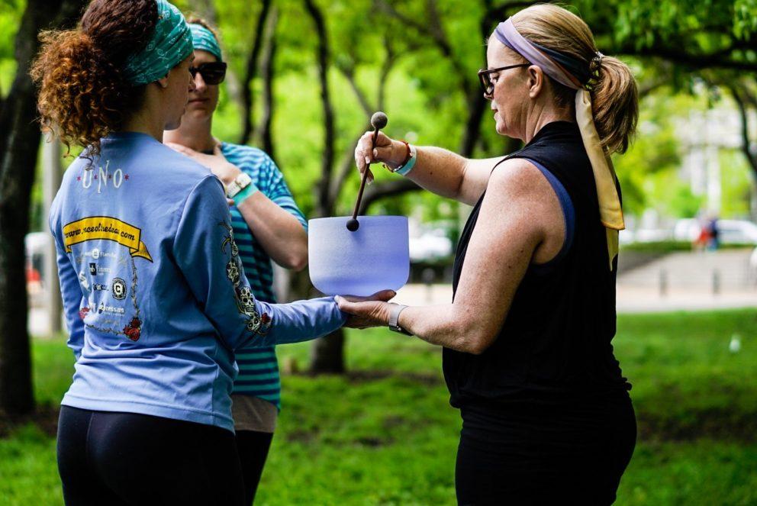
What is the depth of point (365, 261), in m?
2.471
